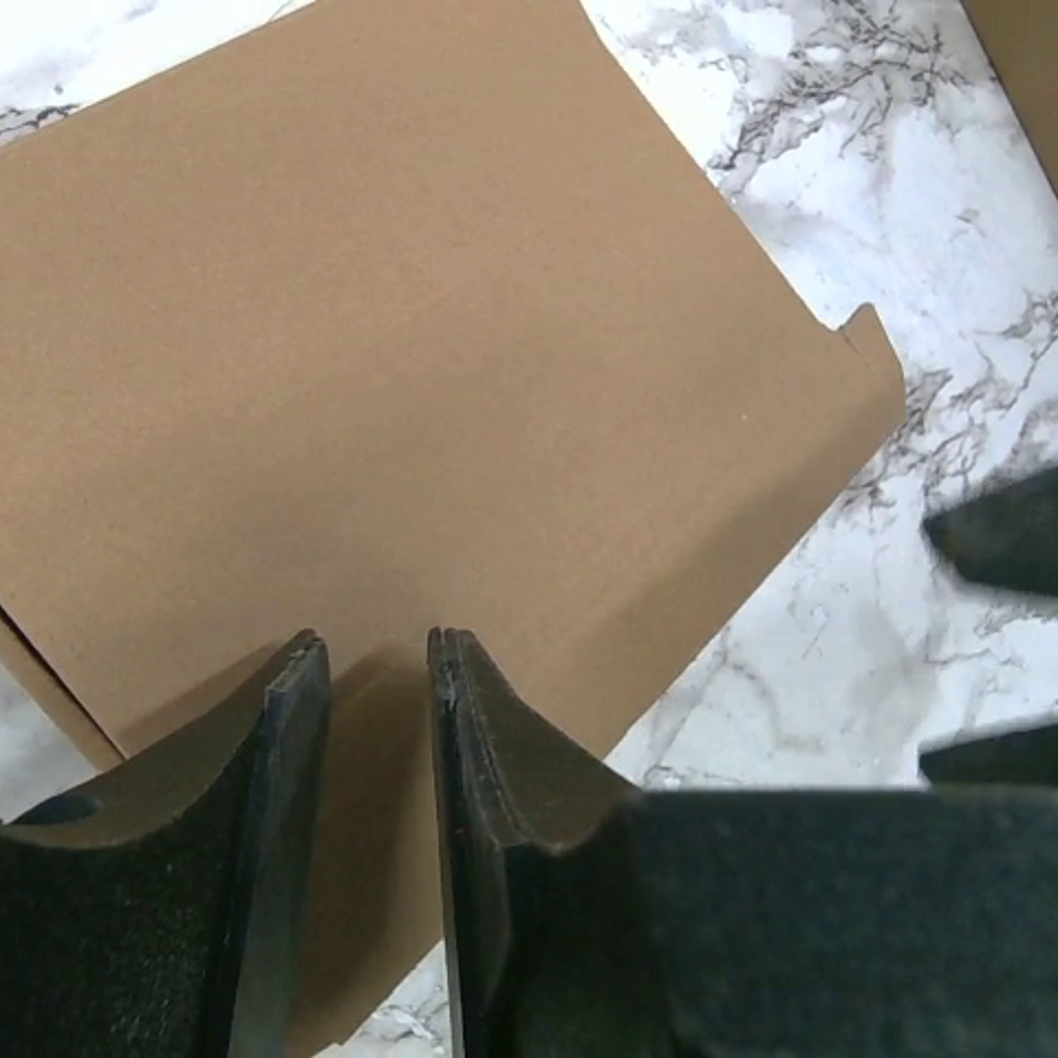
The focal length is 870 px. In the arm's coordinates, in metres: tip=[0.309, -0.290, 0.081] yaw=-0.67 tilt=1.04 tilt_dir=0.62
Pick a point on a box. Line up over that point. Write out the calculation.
Box: pixel (364, 331)
Where the gripper would land: (364, 647)
Error right in the image: about 0.004 m
Error up in the image: about 0.062 m
Image right, in the arm's axes = (cos(yaw), sin(yaw)) = (cos(-0.67), sin(-0.67)) = (0.784, -0.621)
Image up, in the arm's axes = (-sin(yaw), cos(yaw)) = (0.621, 0.784)
Move = error right * image right + error up * image up = 0.004 * (0.784, -0.621) + 0.062 * (0.621, 0.784) = (0.042, 0.046) m
Goal = tip + move = (0.309, -0.290) + (0.042, 0.046) = (0.351, -0.244) m
Distance to move = sqrt(0.042^2 + 0.046^2) = 0.062 m
Lined up before moving (within 0.02 m)? 0.062 >= 0.02, so no
